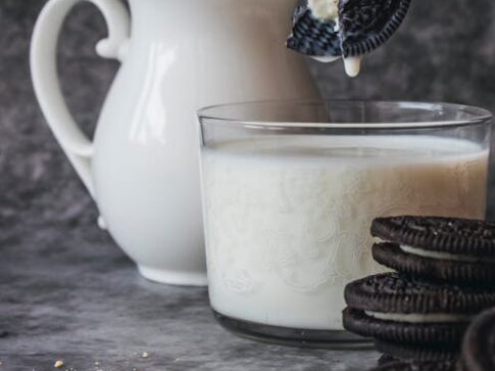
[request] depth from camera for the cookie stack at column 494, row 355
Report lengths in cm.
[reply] 44.1 centimetres
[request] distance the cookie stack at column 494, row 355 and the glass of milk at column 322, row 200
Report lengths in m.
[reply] 0.095 metres
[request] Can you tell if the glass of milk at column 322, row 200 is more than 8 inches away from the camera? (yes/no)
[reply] yes
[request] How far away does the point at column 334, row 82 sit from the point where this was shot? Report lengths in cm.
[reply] 77.5 centimetres
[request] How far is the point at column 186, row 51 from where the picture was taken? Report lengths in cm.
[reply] 59.8 centimetres
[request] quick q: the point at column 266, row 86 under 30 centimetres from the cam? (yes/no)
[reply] no
